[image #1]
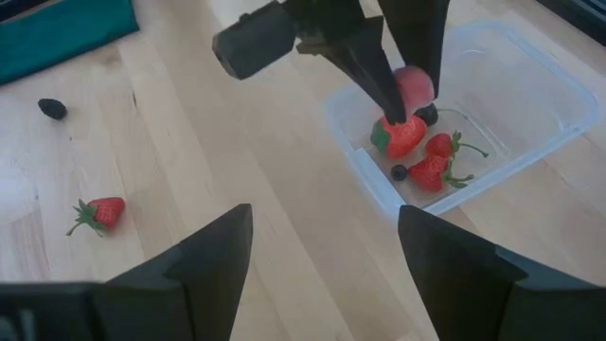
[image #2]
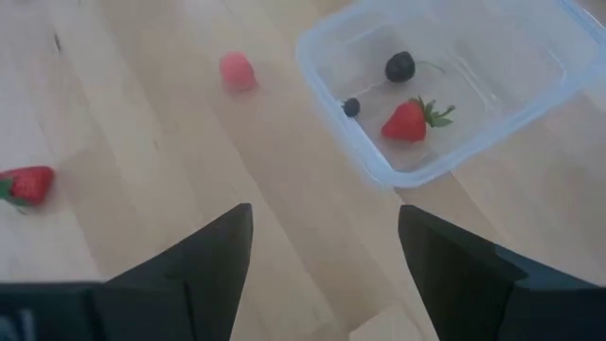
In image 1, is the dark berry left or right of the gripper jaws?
left
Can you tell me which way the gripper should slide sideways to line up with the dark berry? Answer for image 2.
right
